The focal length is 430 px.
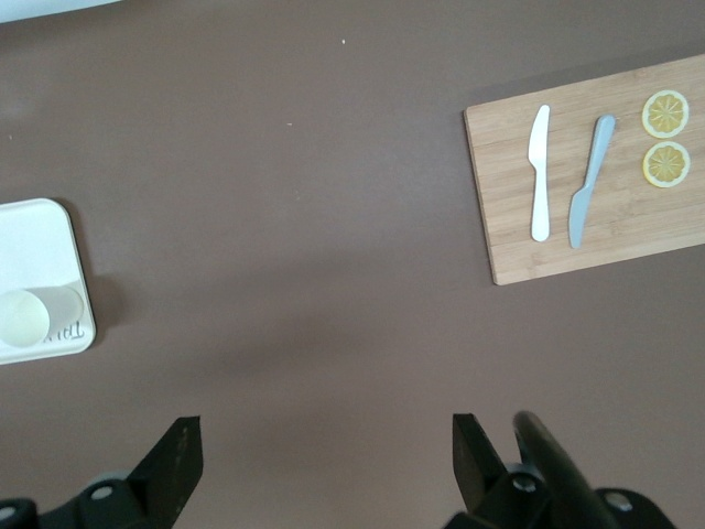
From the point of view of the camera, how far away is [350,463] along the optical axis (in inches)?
24.54

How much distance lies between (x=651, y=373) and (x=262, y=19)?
2.358 ft

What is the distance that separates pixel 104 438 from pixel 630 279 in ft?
2.593

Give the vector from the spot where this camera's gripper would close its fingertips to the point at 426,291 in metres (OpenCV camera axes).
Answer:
(0.110, -0.025, 0.426)

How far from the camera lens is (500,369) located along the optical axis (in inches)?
23.66

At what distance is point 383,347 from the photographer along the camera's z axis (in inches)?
23.66

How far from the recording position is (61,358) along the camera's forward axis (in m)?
0.615

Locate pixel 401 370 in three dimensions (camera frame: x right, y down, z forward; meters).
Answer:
(0.066, 0.148, 0.604)

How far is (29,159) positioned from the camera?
58.0cm

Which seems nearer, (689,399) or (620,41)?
(620,41)

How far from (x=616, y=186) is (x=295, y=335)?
1.552 feet

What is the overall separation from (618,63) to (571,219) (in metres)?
0.210

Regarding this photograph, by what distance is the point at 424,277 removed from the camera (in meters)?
0.588

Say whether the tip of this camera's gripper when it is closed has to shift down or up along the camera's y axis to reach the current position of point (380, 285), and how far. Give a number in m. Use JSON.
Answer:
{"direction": "up", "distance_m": 0.033}

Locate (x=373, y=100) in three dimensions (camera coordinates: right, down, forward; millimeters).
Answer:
(25, -218, 560)

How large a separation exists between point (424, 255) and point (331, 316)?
6.11 inches

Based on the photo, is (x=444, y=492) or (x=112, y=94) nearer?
(x=112, y=94)

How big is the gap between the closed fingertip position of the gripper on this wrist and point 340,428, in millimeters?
486

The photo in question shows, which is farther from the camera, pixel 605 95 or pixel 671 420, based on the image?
pixel 671 420

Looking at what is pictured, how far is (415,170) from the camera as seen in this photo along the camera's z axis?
570 millimetres

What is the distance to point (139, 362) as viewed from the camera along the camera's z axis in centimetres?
61.3

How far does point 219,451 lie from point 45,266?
1.190 feet

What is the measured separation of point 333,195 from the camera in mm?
577

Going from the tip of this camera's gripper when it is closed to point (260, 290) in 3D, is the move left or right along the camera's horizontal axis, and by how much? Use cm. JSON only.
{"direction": "left", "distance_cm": 12.1}

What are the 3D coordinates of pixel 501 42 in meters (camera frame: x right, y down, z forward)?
(0.190, -0.290, 0.547)
